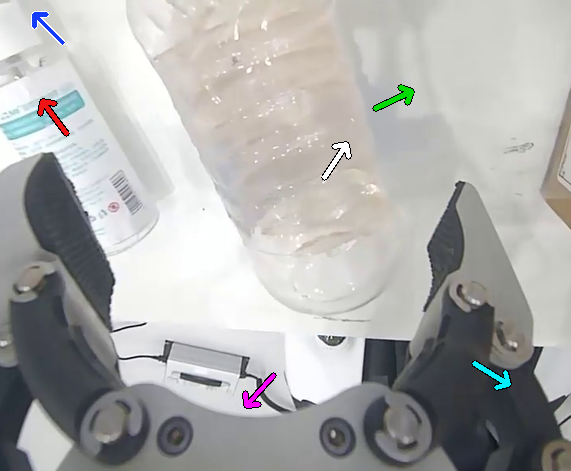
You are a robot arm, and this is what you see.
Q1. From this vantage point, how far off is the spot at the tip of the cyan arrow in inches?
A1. Somewhere near 3.5 inches.

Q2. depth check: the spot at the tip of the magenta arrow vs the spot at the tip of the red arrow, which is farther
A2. Farther: the spot at the tip of the magenta arrow

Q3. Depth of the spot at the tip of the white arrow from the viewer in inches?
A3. Depth: 4.9 inches.

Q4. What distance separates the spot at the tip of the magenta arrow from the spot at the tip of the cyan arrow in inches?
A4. Looks like 56.5 inches.

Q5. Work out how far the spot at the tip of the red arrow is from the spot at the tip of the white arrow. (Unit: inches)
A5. The distance is about 4.7 inches.

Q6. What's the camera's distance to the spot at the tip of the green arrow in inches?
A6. I'd say 6.4 inches.

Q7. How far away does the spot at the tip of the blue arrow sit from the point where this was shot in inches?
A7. 5.5 inches from the camera.

